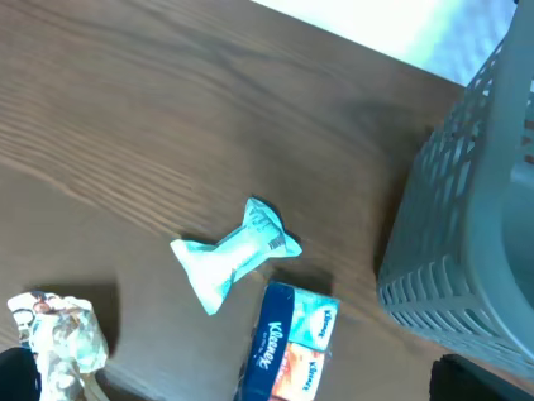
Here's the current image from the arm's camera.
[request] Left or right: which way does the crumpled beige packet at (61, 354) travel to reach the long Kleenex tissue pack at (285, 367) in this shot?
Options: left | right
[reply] right
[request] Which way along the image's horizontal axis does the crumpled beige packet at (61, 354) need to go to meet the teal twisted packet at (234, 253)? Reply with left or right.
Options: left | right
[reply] right
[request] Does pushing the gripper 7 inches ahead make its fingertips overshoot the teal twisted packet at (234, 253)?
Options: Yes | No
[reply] No
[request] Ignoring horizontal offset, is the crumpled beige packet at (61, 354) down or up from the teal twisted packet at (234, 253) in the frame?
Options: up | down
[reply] down
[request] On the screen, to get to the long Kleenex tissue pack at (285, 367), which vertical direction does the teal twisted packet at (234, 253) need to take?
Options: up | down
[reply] down
